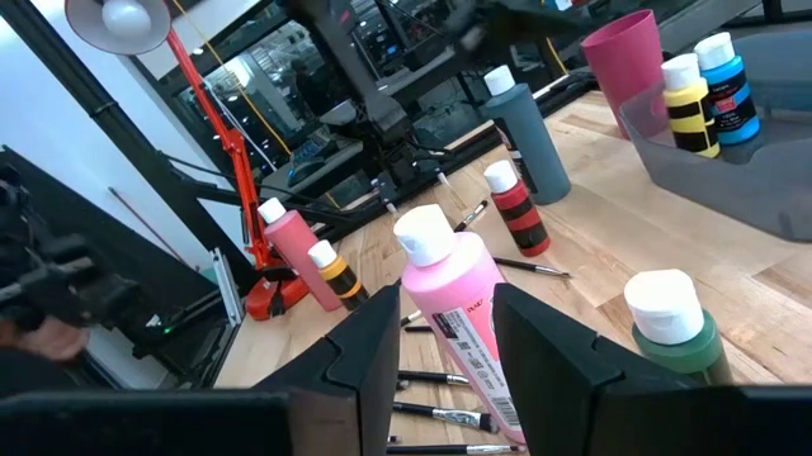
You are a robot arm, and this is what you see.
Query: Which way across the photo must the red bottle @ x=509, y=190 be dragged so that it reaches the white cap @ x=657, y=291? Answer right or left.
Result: Right.
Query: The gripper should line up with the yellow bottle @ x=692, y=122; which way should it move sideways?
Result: Right.
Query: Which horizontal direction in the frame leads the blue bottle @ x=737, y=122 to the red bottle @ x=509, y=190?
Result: Left.
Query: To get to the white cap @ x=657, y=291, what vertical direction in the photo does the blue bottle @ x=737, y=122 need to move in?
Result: Down.
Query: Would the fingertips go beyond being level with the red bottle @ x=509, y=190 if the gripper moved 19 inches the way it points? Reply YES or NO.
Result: YES.
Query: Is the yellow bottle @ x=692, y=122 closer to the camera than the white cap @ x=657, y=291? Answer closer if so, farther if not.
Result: Farther.
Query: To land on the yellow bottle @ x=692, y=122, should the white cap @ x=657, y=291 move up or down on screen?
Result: Up.
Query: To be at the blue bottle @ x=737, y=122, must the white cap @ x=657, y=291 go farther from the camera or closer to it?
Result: Farther.
